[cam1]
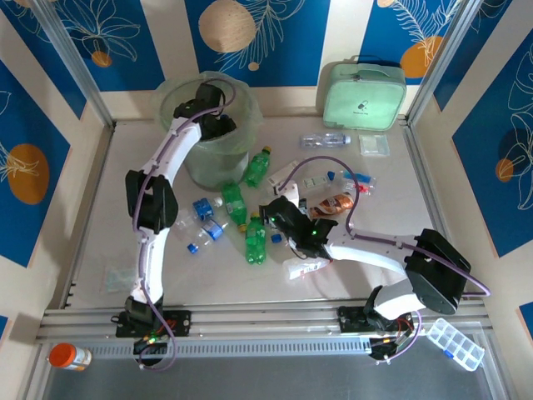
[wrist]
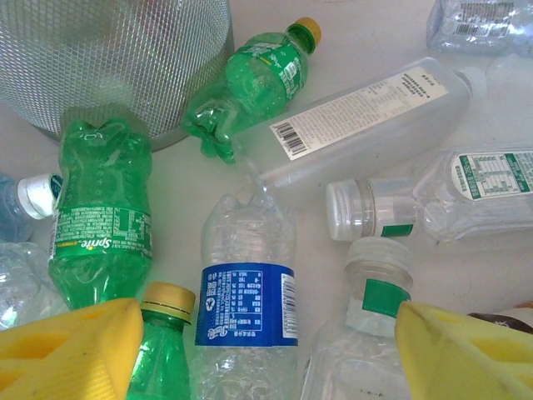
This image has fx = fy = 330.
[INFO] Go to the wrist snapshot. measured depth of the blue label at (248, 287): 16.9 centimeters
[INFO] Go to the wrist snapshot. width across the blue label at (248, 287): 5.1 centimeters
